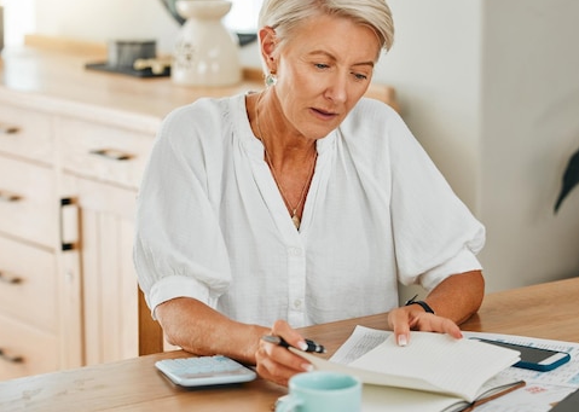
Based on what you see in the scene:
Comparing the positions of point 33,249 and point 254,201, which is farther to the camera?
point 33,249

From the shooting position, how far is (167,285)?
1.75 meters

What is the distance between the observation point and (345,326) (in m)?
1.76

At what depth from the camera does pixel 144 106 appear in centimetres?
293

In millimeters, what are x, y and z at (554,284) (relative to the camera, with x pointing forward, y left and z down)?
(1994, -456, 135)

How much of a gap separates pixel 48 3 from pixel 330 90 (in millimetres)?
2752

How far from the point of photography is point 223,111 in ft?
6.50

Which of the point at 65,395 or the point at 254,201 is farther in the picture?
the point at 254,201

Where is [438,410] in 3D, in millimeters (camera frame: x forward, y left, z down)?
(1369, -175, 241)

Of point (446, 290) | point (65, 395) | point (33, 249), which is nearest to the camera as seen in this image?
point (65, 395)

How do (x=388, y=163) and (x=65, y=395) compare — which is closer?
(x=65, y=395)

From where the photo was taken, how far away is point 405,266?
198 cm

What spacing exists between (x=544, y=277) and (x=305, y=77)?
1.28 m

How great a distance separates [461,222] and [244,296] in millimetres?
387

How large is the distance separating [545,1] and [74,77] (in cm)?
149

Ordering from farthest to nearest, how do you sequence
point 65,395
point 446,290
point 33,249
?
point 33,249 → point 446,290 → point 65,395

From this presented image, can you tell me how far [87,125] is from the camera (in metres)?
3.06

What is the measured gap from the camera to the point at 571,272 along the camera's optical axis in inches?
116

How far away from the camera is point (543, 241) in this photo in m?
2.87

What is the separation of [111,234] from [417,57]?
3.06ft

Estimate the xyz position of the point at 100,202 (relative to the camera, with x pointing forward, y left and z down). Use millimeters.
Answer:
(3076, 495, -9)

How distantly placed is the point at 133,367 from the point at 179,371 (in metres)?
0.09

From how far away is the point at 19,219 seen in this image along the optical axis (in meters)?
3.37
